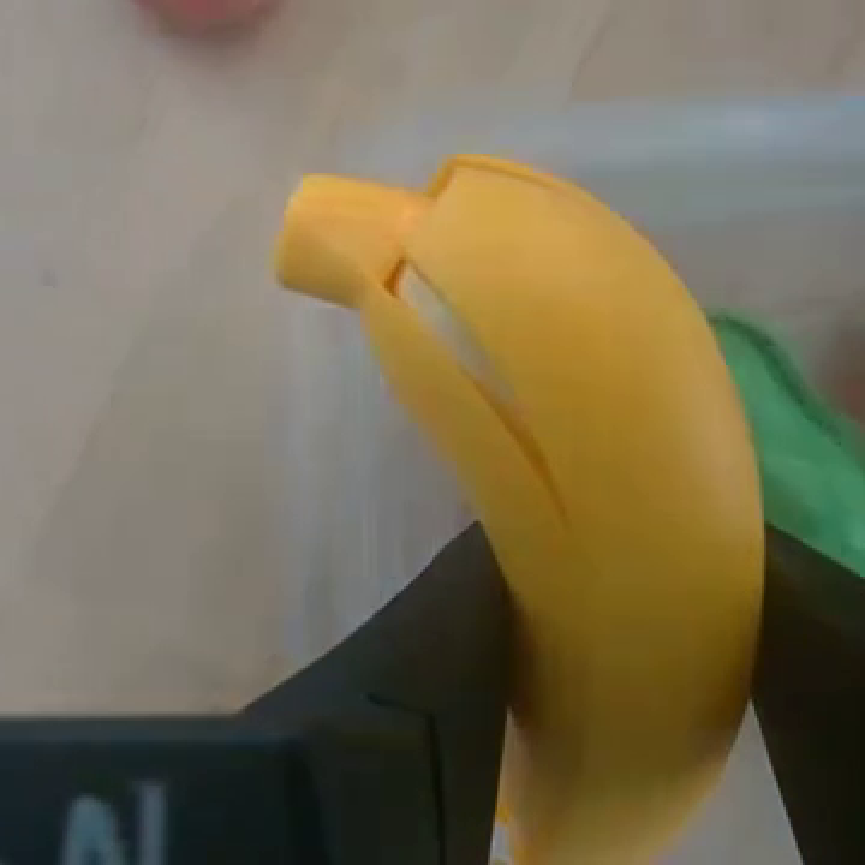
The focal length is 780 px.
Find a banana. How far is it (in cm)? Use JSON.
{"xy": [582, 481], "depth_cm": 7.6}
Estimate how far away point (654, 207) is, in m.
0.15
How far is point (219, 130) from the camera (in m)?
0.14
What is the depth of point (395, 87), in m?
0.15
